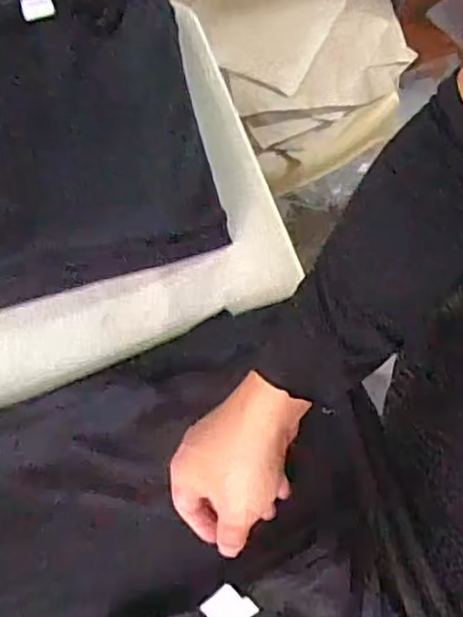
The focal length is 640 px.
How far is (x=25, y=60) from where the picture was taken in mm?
550

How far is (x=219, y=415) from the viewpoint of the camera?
0.428 m

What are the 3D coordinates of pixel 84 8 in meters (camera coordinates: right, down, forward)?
(-0.133, -0.271, 0.559)

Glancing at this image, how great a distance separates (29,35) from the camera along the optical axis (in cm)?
55.3

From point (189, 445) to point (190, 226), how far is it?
0.187 metres

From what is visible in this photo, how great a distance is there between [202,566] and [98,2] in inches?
18.98

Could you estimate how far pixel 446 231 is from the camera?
1.198ft

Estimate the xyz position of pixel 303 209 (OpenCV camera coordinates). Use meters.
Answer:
(0.159, -0.222, 1.393)

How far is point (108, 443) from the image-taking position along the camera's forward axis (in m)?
0.525

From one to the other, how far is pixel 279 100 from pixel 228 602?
2.303 feet

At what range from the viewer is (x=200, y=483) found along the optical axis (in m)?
0.428

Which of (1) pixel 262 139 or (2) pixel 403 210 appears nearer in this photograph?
(2) pixel 403 210

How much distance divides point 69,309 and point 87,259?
0.052 meters

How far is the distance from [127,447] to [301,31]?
0.771 metres

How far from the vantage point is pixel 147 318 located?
1.867 feet

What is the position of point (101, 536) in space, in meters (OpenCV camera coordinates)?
(-0.101, 0.176, 0.515)

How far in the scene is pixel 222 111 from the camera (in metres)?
0.606

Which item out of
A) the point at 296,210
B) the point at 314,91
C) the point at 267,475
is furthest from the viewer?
the point at 296,210

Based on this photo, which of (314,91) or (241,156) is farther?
(314,91)

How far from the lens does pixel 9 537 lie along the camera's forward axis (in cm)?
52.4

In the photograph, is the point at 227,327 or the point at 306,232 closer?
the point at 227,327

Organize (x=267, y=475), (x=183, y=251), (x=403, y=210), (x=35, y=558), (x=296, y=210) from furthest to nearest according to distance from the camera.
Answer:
(x=296, y=210) > (x=183, y=251) > (x=35, y=558) > (x=267, y=475) > (x=403, y=210)

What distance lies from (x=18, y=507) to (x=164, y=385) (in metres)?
0.149
